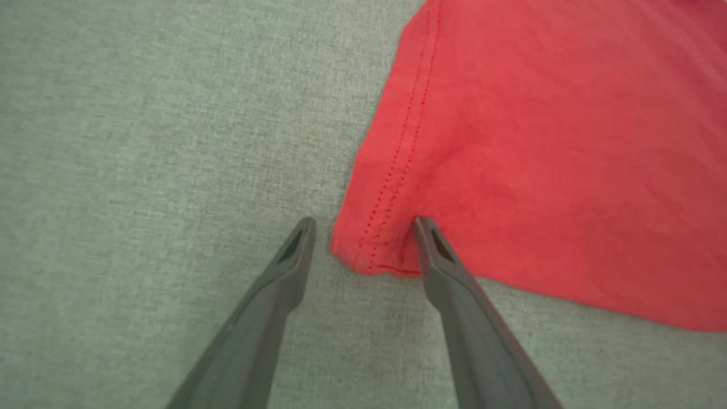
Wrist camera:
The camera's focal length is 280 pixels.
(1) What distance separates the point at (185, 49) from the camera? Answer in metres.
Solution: 0.108
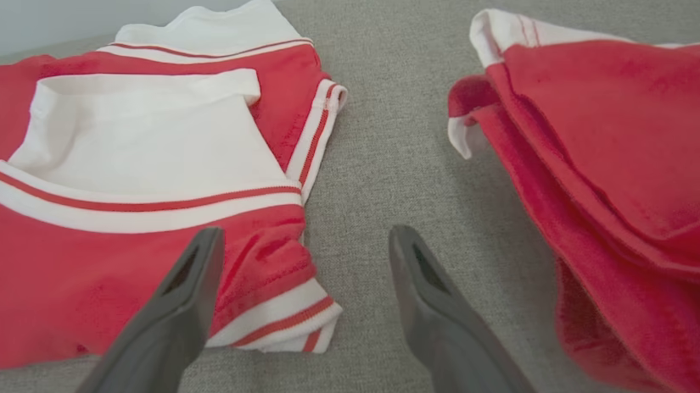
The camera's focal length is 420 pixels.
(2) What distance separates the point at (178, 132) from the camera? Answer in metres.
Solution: 0.196
